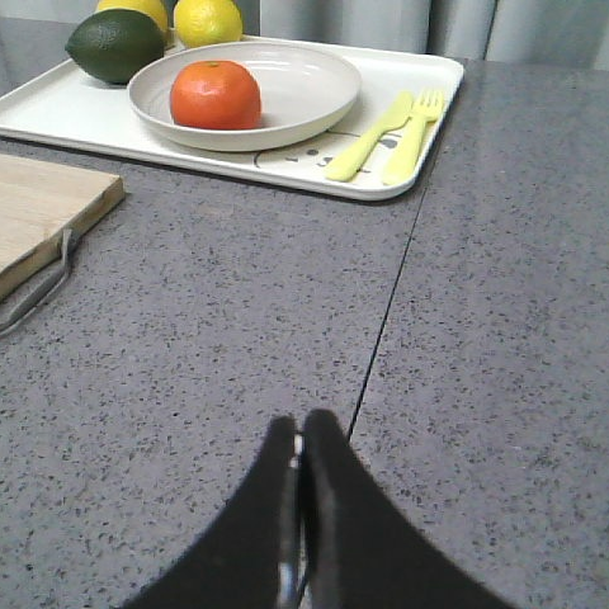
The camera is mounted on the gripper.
- If the fingers spread to 10 cm, is the orange @ (213, 94) too wide for them? (yes/no)
- no
- Using the orange @ (213, 94) as the anchor, say whether the plate @ (308, 88) is right or left of it in the image.
- right
- In the picture, is the white tray @ (66, 108) further left or further right than the orange @ (213, 94)?
- left
